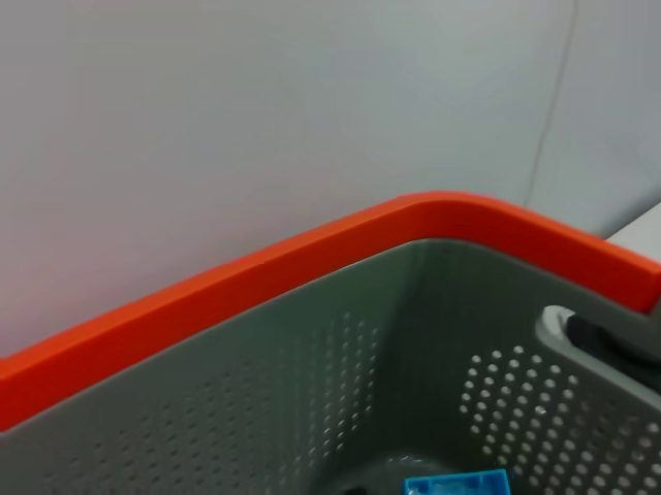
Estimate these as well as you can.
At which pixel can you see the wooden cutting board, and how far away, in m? This photo doesn't show any wooden cutting board.
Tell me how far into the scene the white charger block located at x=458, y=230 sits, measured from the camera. I can't spot any white charger block.
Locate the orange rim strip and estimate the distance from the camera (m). x=309, y=259, 0.282m
